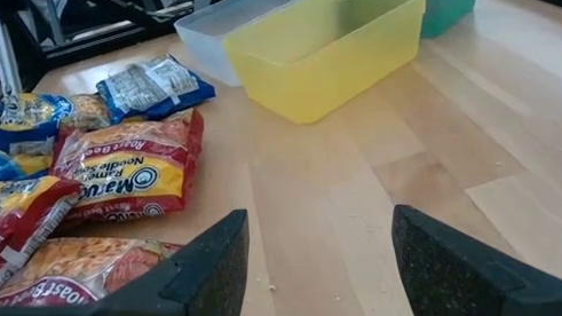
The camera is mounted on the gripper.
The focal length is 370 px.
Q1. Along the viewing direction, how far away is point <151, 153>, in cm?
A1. about 30.6 cm

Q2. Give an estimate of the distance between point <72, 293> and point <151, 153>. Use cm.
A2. about 12.6 cm

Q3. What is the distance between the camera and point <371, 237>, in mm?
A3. about 239 mm

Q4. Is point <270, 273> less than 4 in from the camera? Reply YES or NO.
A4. NO

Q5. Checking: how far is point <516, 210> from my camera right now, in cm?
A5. about 23.1 cm

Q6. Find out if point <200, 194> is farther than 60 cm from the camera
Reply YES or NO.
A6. NO

